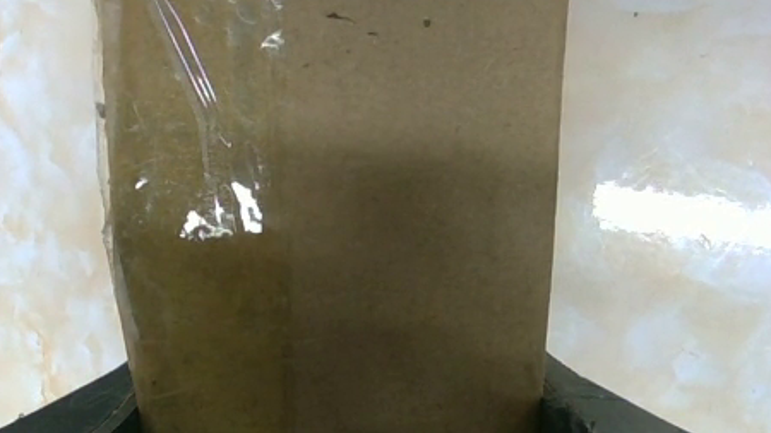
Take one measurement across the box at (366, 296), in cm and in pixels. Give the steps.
Physical span ≈ 5.7 cm
Edge pixels: (119, 296), (547, 296)
Apparent span = 547 − 119 = 428 px
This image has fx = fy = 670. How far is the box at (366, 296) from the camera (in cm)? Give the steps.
Depth = focal length × physical span ÷ apparent span = 670 × 5.7 ÷ 428 = 8.9 cm
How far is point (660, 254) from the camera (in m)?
0.18
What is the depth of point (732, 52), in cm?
16.8
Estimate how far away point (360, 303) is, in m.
0.09
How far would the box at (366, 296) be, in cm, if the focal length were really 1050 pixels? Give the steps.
Depth = focal length × physical span ÷ apparent span = 1050 × 5.7 ÷ 428 = 14.0 cm
